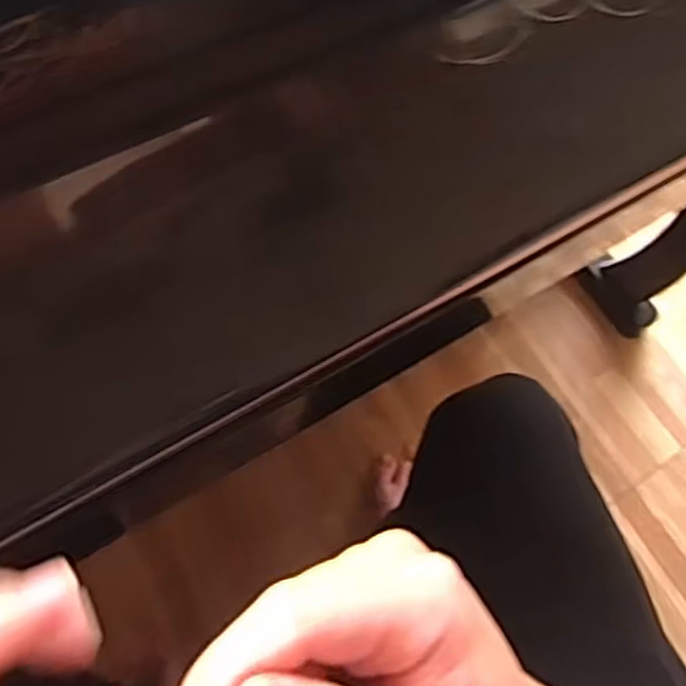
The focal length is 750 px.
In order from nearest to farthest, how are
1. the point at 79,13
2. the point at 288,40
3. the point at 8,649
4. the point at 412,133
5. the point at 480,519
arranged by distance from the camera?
the point at 8,649 < the point at 79,13 < the point at 288,40 < the point at 480,519 < the point at 412,133

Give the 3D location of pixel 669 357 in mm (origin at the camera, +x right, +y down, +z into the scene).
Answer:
(513, 6, 1226)

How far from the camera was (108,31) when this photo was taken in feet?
1.174

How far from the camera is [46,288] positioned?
4.380 feet

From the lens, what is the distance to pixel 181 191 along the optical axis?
4.615 ft

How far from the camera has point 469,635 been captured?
8.77 inches

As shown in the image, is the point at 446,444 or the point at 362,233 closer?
the point at 446,444

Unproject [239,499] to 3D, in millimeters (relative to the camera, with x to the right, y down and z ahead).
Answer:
(-147, 196, 1126)

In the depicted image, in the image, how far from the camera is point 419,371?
1.184 meters

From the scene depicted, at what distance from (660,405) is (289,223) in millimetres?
740

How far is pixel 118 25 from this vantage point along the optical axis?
14.08 inches

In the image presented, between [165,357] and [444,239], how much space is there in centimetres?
59.1

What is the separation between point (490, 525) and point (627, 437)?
24.74 inches

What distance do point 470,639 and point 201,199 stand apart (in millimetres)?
1298

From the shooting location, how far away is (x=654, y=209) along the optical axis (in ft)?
3.683

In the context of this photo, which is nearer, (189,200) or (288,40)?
(288,40)

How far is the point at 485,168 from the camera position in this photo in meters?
1.404

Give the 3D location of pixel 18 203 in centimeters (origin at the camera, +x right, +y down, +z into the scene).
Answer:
(-55.7, -24.8, 124.6)

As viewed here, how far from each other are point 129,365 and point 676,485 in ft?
3.116

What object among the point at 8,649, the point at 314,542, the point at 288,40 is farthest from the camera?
the point at 314,542

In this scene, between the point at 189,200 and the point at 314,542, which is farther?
the point at 189,200

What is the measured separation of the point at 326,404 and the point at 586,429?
77.5cm

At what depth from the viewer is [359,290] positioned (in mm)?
1543
